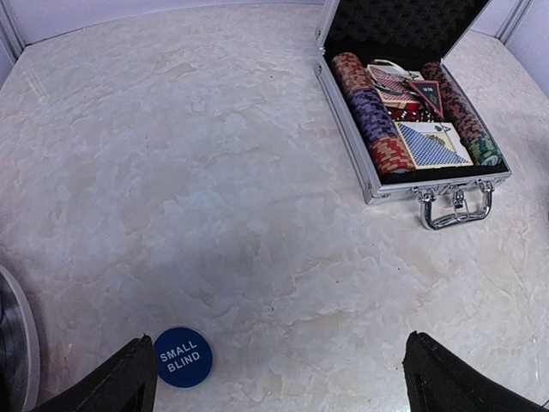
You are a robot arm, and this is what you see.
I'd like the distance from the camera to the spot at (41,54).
About 0.373 meters.
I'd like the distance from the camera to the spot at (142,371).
About 0.084 meters.
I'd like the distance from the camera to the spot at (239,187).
About 0.284 meters.
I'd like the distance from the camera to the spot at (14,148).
About 0.282 meters.
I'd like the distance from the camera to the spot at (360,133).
About 0.299 meters.
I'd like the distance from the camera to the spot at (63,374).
About 0.186 meters.
